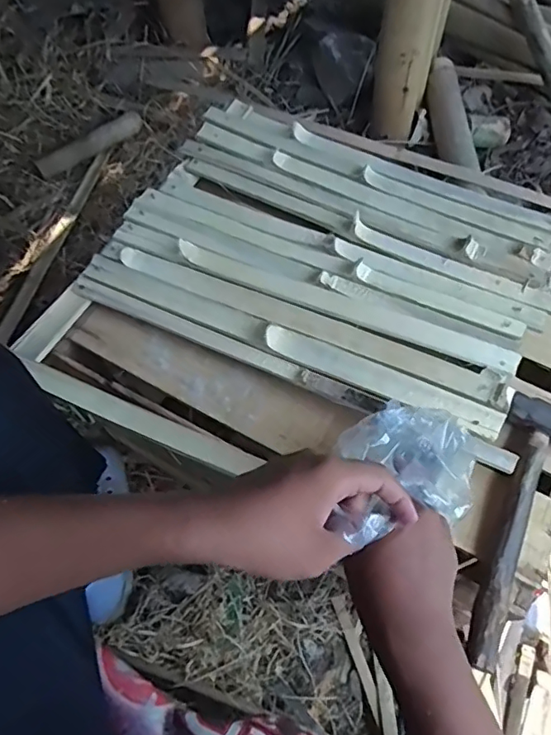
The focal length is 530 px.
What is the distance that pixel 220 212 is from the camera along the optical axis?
69.2 cm

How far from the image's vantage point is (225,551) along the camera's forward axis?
315 millimetres

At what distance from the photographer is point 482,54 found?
1.223 m

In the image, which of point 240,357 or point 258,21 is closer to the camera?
point 240,357

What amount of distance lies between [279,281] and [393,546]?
1.170ft

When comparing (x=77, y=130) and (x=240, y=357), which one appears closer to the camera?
(x=240, y=357)

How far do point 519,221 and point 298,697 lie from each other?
2.371ft

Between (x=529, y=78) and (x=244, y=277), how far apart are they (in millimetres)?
1021

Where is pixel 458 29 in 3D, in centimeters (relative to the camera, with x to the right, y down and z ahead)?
(40.4, -74.6, 117.7)

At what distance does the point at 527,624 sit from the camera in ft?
2.636

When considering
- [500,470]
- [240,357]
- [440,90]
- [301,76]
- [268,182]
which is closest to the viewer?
[500,470]

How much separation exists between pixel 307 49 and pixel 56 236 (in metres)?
0.756

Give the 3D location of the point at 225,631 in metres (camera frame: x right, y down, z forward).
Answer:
(-0.070, 0.368, 0.743)

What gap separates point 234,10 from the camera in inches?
50.40

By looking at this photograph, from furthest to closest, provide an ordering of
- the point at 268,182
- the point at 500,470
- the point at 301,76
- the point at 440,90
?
the point at 301,76 → the point at 440,90 → the point at 268,182 → the point at 500,470

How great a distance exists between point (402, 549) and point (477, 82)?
4.005 feet

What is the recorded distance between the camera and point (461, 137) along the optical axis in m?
1.108

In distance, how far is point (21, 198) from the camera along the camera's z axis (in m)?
1.071

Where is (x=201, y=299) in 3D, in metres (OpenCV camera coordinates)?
(-0.084, -0.078, 0.622)

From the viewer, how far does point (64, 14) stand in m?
1.165

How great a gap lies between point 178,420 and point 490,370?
1.113 ft

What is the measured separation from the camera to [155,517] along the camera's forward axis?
12.48 inches

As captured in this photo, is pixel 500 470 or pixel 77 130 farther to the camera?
pixel 77 130
